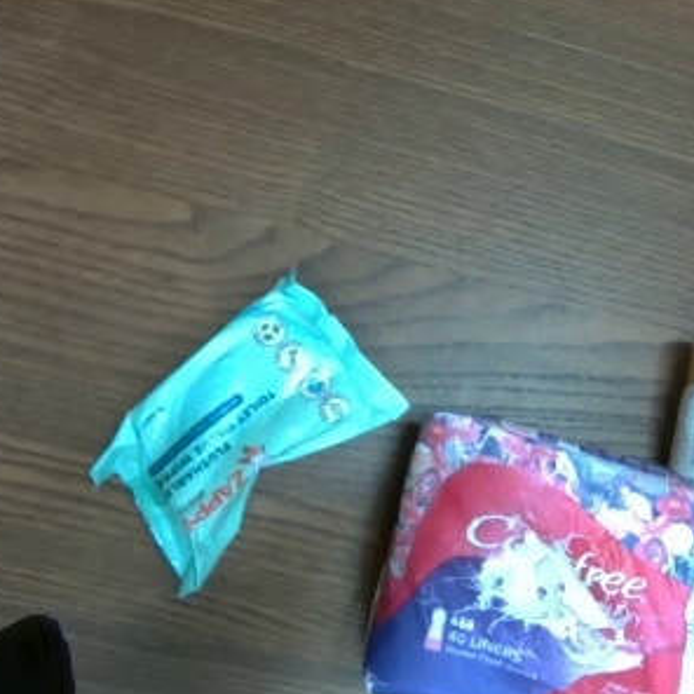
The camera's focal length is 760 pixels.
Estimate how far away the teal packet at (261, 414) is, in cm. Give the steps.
Actual size ≈ 12.2 cm
Edges: (143, 517), (351, 338)
Size in pixels = sqrt((351 - 143)^2 + (517 - 338)^2) = 274 px
Depth = focal length * actual size / size in pixels = 760 * 12.2 / 274 = 33.8 cm
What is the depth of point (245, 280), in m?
0.359
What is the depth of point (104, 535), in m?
0.339
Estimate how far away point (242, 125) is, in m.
0.366
